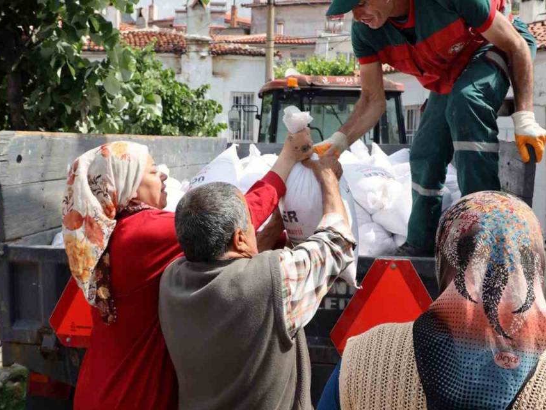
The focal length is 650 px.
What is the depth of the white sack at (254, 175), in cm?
296.8
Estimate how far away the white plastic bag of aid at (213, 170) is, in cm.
300.6
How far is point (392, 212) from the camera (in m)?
2.826
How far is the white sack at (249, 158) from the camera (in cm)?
361.0
